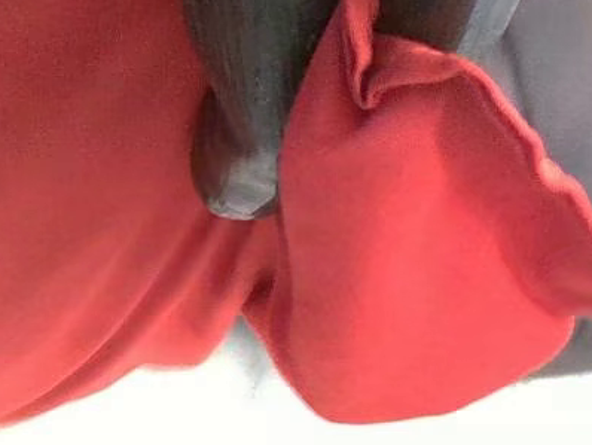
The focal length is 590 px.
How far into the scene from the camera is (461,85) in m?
0.055

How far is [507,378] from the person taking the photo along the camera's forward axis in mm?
89

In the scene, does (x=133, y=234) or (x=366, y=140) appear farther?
(x=133, y=234)

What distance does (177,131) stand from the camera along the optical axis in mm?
90

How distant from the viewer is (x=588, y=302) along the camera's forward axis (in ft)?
0.218

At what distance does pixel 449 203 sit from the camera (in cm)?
6.5

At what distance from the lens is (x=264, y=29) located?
58 millimetres

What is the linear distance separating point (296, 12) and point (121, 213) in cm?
5.6

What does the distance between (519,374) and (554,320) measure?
0.017m

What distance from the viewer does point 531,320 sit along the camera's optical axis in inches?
3.01

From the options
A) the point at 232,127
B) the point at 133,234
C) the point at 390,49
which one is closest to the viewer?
the point at 390,49

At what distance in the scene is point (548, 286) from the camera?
6.9cm

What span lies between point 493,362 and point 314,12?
0.185 feet

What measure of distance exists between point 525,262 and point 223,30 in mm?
43

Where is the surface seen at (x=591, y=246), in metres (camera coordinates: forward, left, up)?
(0.061, -0.030, -0.002)

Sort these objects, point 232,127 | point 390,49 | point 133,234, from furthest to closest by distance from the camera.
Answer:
point 133,234
point 232,127
point 390,49

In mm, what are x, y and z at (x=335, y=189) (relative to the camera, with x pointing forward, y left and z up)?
(63, -4, 4)

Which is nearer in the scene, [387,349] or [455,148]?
[455,148]

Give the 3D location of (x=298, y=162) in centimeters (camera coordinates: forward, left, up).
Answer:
(6.2, 0.0, 0.6)

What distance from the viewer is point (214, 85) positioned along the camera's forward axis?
0.069 meters

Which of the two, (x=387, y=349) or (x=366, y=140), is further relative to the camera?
(x=387, y=349)

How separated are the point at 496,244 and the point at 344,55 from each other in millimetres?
30
